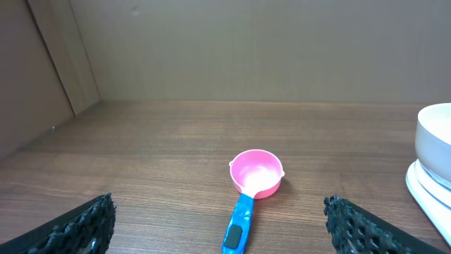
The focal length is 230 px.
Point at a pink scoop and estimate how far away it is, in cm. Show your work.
Location: (257, 173)
Endpoints: (246, 151), (268, 196)
Span in the image = √((268 - 246)² + (196 - 151)²) = 50 px
Physical span ≈ 7.5 cm
Distance = focal length × physical span / span in the image = 230 × 7.5 / 50 = 34.5 cm
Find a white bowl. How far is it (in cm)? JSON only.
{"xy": [433, 140], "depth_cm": 25.6}
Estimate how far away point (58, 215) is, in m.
0.313
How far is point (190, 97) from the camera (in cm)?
64.9
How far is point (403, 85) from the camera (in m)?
0.542
